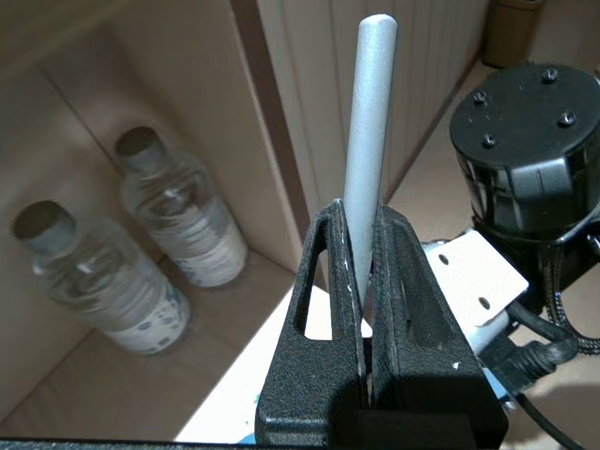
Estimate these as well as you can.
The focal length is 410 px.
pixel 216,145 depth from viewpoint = 31.5 centimeters
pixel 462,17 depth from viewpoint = 130.9 centimeters
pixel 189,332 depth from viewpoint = 40.9 centimeters
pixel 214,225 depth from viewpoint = 35.8 centimeters
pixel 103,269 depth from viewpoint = 29.6 centimeters
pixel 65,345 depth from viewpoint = 41.0 centimeters
